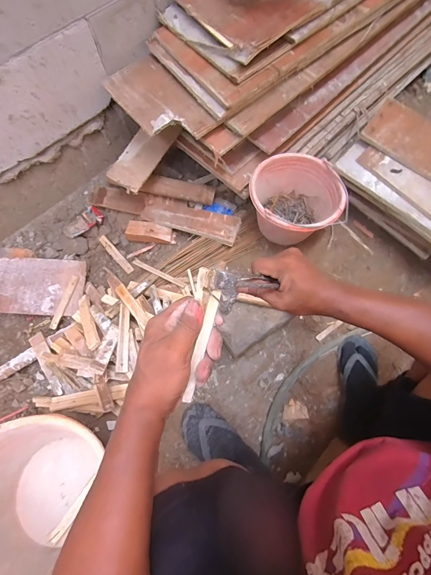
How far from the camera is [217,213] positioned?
0.96m

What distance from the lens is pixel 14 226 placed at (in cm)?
94.6

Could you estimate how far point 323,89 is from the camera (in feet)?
2.92

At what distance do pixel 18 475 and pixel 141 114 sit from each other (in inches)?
35.34

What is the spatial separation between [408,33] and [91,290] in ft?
4.47

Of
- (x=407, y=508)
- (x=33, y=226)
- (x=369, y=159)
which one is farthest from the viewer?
(x=33, y=226)

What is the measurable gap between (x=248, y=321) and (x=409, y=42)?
1.18 meters

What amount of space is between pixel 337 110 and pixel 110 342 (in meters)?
0.98

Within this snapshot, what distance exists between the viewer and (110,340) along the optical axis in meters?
0.68

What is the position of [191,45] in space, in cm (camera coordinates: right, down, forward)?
(-6.2, -61.4, 77.1)

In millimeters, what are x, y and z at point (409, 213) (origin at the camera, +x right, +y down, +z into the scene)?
(514, -196, 806)

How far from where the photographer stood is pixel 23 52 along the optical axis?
67.5 cm

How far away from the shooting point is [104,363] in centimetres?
63.2

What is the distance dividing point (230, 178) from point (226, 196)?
15.9 cm

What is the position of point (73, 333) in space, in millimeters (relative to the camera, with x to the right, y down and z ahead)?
(-354, 114, 756)

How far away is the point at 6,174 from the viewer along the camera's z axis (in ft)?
2.74

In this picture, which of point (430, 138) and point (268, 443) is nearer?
point (268, 443)

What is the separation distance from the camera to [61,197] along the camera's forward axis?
3.246 ft

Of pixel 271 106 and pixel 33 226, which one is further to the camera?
pixel 33 226

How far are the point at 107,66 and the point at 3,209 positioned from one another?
496 mm

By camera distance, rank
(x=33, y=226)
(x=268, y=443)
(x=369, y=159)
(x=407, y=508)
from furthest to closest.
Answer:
(x=33, y=226), (x=369, y=159), (x=268, y=443), (x=407, y=508)

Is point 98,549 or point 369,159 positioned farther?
point 369,159

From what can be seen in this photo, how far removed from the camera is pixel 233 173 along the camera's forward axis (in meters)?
0.88
